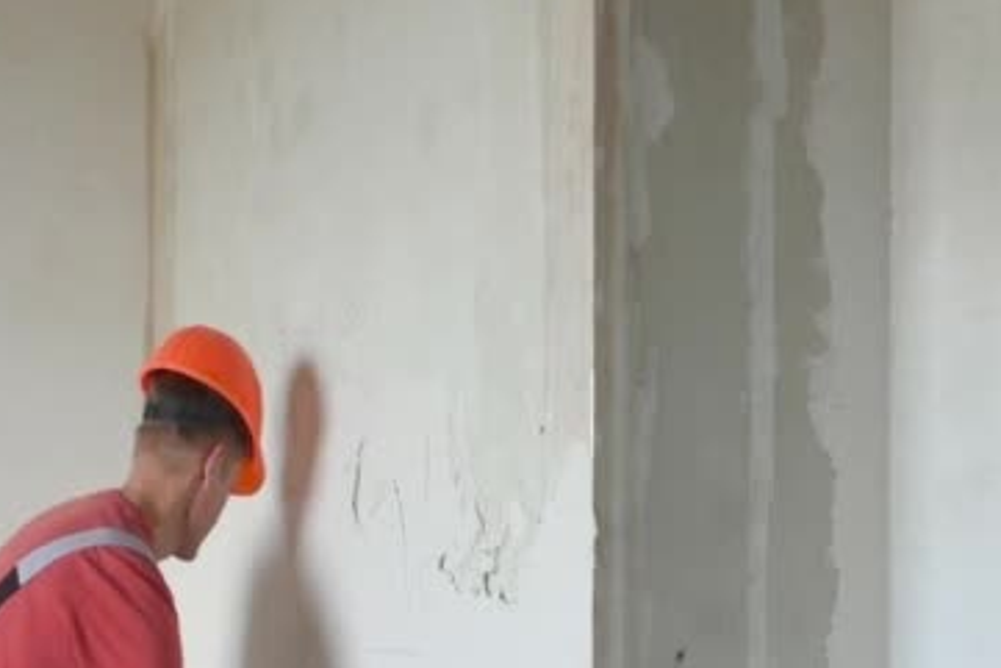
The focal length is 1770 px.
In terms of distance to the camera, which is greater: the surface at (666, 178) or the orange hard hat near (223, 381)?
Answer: The orange hard hat near (223, 381)
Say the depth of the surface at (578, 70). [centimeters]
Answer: Approx. 182.1 cm
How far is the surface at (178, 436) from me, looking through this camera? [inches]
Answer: Approx. 100.1 in
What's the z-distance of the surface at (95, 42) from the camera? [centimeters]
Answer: Approx. 341.8 cm
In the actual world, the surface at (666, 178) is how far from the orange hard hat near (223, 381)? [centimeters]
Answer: Approx. 91.0 cm
